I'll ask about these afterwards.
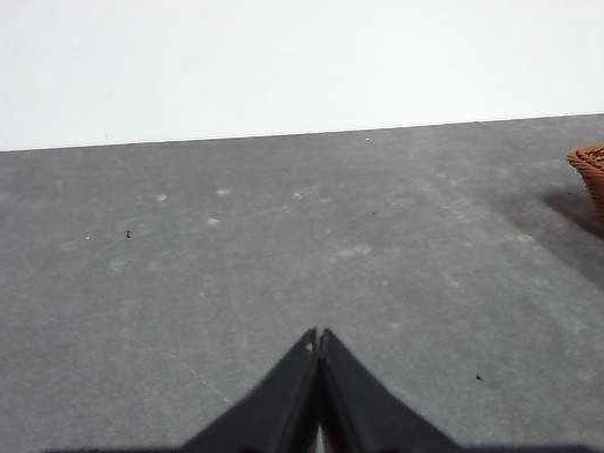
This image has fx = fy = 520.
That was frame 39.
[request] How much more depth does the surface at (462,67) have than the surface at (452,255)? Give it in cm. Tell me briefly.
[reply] The surface at (462,67) is farther by 33.8 centimetres.
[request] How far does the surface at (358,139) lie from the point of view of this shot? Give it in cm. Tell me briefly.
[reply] 74.7 centimetres, roughly.
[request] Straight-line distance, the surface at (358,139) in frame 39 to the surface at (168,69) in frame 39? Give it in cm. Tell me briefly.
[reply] It's about 27.1 centimetres.
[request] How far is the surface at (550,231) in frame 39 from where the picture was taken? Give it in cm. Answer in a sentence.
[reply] The camera is 48.9 centimetres from the surface at (550,231) in frame 39.
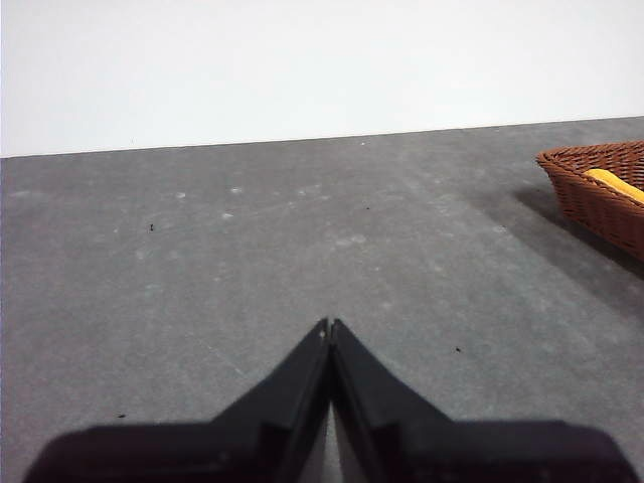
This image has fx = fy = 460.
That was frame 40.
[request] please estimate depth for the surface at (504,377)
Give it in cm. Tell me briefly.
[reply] I'd say 29.8 centimetres.
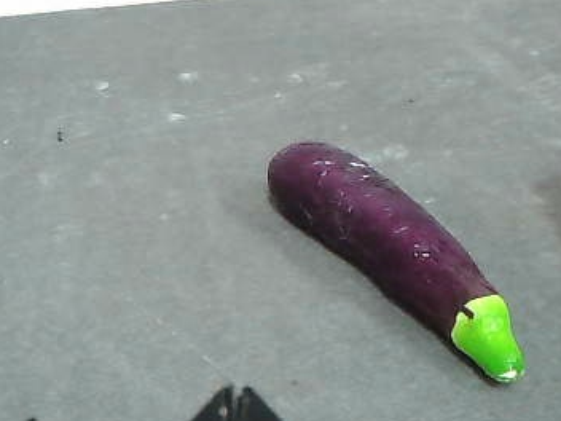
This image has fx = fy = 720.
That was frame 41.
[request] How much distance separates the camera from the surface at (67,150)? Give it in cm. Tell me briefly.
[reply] Roughly 44.8 centimetres from the viewpoint.
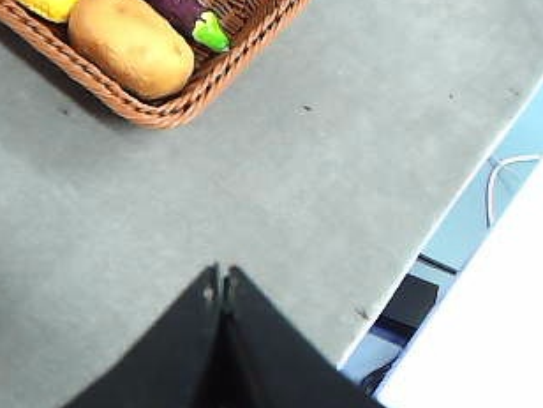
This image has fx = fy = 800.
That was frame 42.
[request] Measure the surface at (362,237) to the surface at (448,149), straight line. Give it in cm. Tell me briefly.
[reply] They're about 11.1 centimetres apart.
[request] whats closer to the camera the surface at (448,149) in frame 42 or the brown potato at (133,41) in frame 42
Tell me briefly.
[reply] The brown potato at (133,41) in frame 42.
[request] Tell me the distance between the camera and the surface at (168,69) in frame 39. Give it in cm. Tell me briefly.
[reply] Roughly 69.5 centimetres.
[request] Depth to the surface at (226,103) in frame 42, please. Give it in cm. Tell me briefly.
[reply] About 59.5 centimetres.
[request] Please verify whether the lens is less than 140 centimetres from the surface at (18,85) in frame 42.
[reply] yes
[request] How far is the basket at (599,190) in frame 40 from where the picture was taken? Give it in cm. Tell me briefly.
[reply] Depth: 42.2 centimetres.
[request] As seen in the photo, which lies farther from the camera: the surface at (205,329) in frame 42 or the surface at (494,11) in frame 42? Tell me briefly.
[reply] I'd go with the surface at (494,11) in frame 42.
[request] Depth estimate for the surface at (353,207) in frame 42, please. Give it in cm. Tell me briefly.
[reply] About 58.5 centimetres from the camera.
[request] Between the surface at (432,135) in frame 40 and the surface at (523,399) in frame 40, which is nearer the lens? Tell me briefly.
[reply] The surface at (523,399) in frame 40 is nearer the lens.
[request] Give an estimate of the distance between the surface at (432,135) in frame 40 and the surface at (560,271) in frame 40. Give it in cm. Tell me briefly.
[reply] Roughly 43.1 centimetres.
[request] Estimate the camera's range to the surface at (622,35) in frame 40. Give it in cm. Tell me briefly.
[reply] It's 83.5 centimetres away.
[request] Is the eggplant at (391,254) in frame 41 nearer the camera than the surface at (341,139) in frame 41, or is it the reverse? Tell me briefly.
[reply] It's the eggplant at (391,254) in frame 41.
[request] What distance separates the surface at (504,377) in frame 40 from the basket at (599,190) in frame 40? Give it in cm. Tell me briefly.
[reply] Close to 22.8 centimetres.
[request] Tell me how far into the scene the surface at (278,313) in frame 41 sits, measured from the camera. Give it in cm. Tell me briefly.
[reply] Approximately 31.2 centimetres.
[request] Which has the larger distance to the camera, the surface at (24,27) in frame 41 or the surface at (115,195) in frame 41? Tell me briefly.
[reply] The surface at (24,27) in frame 41, I'd say.
